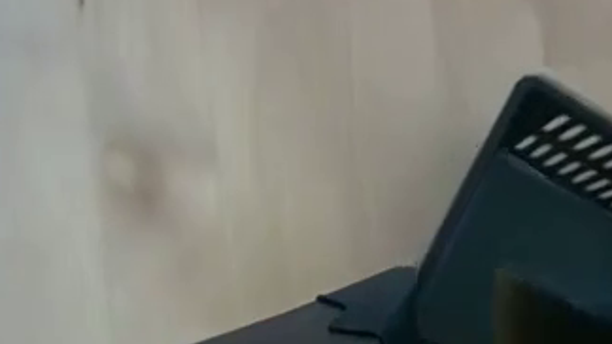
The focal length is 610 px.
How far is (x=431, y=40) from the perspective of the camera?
0.892 feet

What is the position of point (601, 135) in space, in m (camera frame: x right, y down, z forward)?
(0.107, -0.014, 0.210)

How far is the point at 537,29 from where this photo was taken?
0.28 metres

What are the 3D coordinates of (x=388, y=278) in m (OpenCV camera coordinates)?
(0.013, 0.017, 0.096)

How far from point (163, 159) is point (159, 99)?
2.4cm

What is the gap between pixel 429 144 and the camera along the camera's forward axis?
264mm

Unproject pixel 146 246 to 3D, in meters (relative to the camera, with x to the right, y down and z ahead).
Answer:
(-0.061, 0.029, 0.246)

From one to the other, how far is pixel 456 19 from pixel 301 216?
0.375 ft

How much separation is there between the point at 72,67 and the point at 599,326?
234 mm

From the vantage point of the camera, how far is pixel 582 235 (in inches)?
9.94

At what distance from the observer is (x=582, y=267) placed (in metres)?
0.25

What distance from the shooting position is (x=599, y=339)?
63 millimetres

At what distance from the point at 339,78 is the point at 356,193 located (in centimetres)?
5.0

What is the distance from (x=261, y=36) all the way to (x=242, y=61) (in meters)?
0.01

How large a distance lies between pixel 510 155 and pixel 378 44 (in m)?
0.07

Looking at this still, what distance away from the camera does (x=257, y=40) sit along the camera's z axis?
26.3 centimetres

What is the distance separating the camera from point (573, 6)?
0.924 ft

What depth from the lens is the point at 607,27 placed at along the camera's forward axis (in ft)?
0.92
